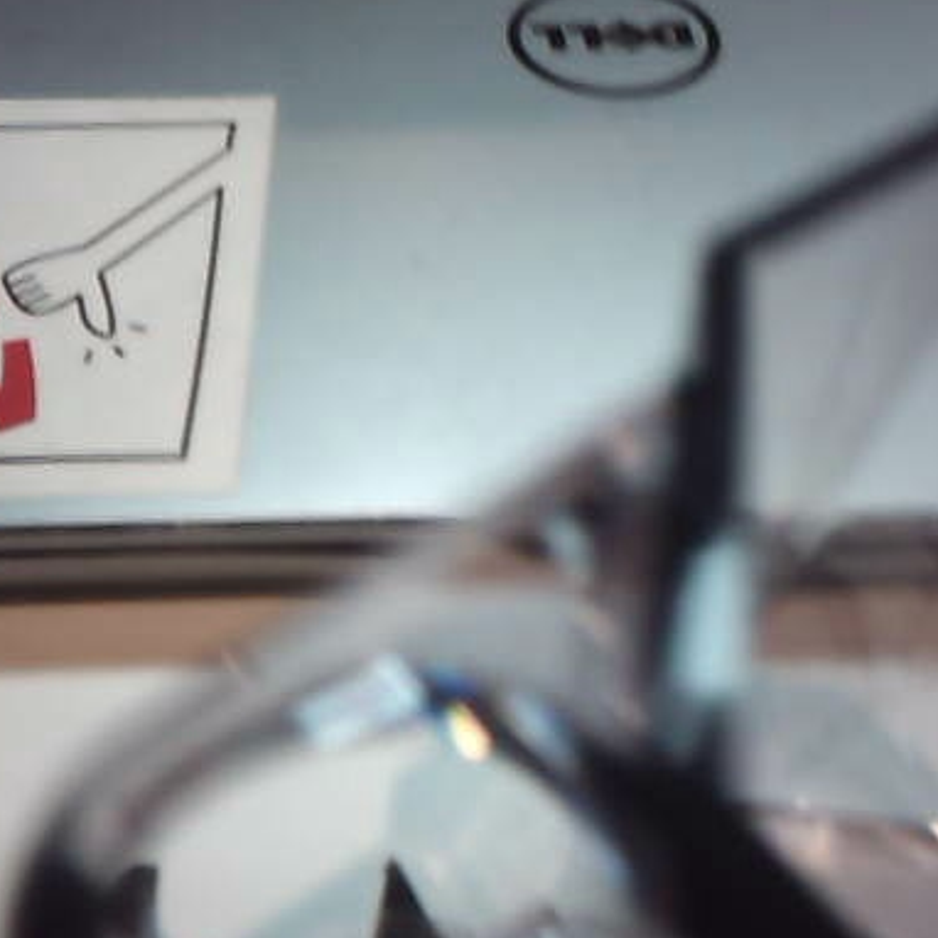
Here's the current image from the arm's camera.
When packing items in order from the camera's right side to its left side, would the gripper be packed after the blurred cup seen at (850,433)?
yes
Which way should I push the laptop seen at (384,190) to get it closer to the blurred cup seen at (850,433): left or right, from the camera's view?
right
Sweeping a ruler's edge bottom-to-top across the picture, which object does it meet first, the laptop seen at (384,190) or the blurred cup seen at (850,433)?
the blurred cup
